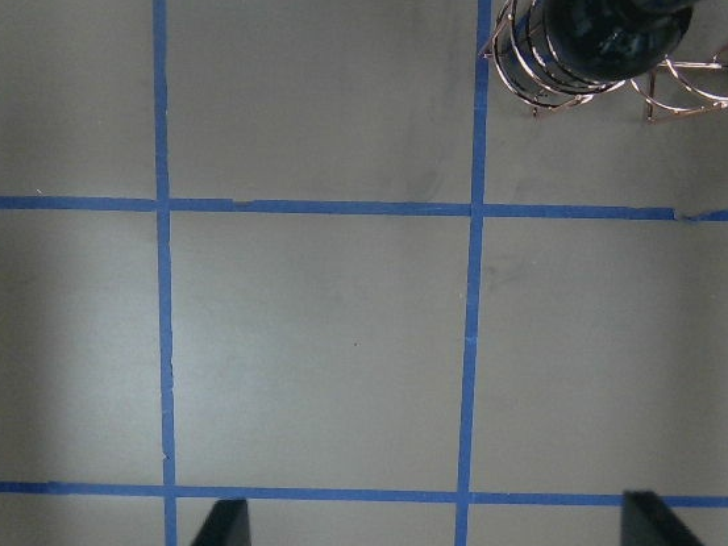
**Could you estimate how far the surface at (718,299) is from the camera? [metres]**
0.468 m

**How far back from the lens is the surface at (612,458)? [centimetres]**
49.0 cm

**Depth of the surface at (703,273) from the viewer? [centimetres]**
46.6 cm

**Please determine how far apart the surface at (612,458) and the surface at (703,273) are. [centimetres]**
16.7 cm

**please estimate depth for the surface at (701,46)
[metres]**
0.443 m

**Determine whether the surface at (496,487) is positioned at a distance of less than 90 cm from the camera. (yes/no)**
yes

